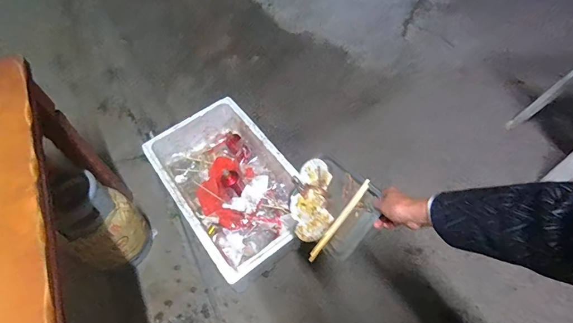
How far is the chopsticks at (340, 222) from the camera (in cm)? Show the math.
Edge pixels: (369, 180), (308, 261)
Real size ≈ 23.3 cm
Size in pixels = sqrt((369 - 308)^2 + (261 - 180)^2) = 101 px
Focal length ≈ 350 px
Depth = focal length * real size / size in pixels = 350 * 23.3 / 101 = 80.7 cm
